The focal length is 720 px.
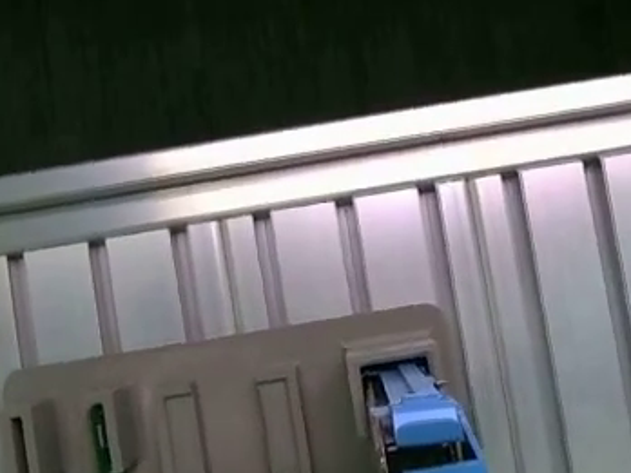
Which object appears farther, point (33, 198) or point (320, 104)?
point (320, 104)

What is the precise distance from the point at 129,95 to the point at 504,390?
0.96 meters

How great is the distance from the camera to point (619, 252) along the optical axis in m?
0.33

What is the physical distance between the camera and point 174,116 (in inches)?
45.45

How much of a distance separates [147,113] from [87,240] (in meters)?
0.85

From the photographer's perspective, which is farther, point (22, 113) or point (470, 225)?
point (22, 113)

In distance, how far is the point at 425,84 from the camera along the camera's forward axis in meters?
1.12

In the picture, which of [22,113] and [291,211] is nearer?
[291,211]

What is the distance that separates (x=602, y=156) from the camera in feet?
1.10

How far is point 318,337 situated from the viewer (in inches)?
12.97

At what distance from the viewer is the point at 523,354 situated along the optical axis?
0.33 meters

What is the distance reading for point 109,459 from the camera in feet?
1.02

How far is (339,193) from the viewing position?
34.0 cm

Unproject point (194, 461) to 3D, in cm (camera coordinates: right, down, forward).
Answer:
(-5.3, 10.0, 32.1)

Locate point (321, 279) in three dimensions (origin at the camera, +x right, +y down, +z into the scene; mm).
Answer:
(3, 20, 338)

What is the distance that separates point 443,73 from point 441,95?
36mm

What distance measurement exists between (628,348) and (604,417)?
1.34 inches

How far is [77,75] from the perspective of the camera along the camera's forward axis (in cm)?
117.4

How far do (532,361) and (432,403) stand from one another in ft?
0.52

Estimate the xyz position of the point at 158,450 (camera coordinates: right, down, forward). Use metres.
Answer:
(-0.071, 0.097, 0.329)

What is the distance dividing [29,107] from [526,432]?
105.5cm
